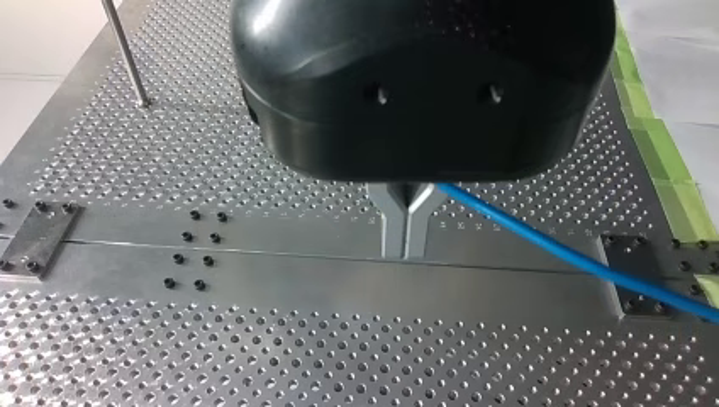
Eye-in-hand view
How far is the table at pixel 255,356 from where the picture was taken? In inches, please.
It's 18.5 in away.

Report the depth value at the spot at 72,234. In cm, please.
Estimated at 55.6 cm.

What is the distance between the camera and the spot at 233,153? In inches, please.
Estimated at 25.3 in.

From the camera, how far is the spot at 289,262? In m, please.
0.539 m.

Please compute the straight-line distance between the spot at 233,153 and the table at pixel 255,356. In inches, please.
Best guess: 11.0 in.

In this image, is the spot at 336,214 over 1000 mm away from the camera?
Nope.

